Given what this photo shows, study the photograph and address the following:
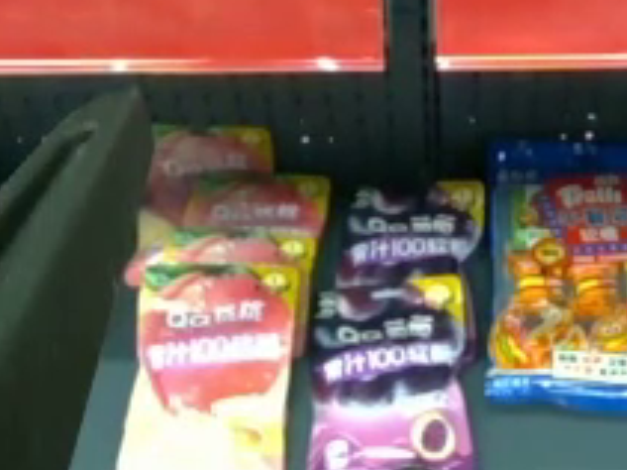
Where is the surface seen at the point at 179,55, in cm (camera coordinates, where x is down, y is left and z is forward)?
(-6.3, 4.5, 34.9)

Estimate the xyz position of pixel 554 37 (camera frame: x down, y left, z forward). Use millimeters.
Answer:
(-68, -84, 327)

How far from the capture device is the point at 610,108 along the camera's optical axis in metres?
0.747

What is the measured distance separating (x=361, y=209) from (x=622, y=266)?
206 millimetres

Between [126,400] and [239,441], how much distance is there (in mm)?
92

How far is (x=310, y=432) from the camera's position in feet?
2.145

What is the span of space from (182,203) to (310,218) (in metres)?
0.105

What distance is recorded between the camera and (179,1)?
1.122ft

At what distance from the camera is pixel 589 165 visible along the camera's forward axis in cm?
73.3

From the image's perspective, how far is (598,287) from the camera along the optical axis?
2.186ft

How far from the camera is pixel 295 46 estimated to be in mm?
342

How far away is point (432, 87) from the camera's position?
754mm

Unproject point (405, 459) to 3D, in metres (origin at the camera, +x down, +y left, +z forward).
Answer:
(0.141, -0.061, 0.625)

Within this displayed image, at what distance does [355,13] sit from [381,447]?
1.204 feet

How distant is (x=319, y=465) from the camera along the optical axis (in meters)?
0.638

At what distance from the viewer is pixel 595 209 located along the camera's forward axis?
70.3 cm
